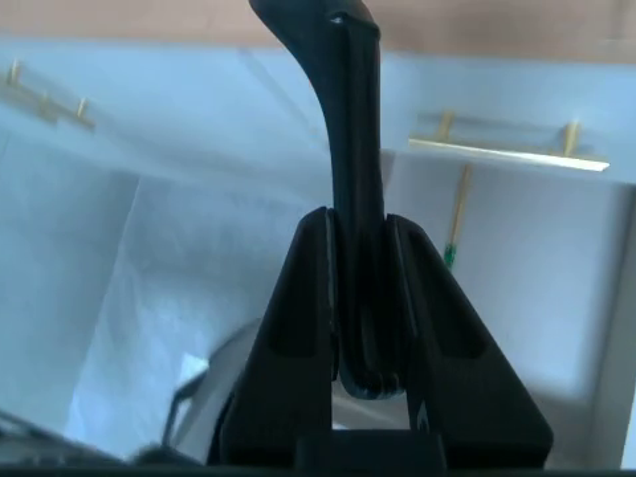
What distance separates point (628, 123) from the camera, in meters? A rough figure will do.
From where the picture was taken, point (628, 123) is about 0.31 meters away.
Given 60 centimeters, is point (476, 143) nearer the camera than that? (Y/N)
Y
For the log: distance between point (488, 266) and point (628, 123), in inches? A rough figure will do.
Going straight from point (488, 266) to point (628, 123) covers 12 inches.
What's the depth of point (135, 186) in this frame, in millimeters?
Point (135, 186) sits 1307 millimeters from the camera.
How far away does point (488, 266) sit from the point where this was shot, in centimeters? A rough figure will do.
In camera coordinates, point (488, 266) has a depth of 59 centimeters.
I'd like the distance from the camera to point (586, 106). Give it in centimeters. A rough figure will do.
The camera is separated from point (586, 106) by 30 centimeters.
